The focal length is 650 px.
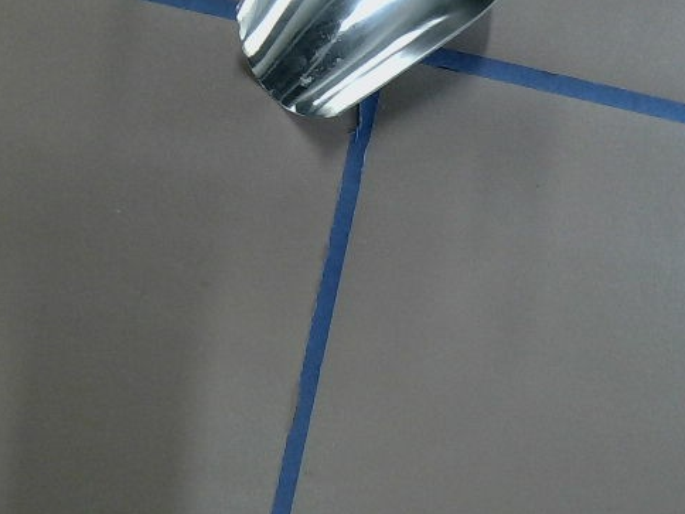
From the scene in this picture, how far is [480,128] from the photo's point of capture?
0.343 metres

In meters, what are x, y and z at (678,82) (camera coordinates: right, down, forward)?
(0.178, -0.092, 0.349)

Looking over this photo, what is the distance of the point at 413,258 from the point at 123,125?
163 millimetres

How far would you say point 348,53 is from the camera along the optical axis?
1.032ft

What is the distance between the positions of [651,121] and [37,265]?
32.8 centimetres

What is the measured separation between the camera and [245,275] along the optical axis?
33.9 centimetres

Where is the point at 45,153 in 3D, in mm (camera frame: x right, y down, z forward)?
(-149, -52, 329)

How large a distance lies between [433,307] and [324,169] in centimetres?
9.3

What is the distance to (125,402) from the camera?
1.112 feet

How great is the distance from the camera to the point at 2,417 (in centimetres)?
33.5

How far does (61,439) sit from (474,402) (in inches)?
8.61

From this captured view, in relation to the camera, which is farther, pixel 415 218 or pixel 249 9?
pixel 415 218

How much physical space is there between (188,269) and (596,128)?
22.6cm

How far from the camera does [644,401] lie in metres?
0.358

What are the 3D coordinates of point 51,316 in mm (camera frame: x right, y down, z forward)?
(-149, 31, 334)

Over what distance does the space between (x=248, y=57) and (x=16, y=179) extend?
5.20 inches

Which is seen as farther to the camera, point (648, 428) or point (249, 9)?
point (648, 428)

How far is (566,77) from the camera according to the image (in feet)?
1.130

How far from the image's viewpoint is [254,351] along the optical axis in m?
0.342

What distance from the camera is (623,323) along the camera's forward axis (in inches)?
13.95
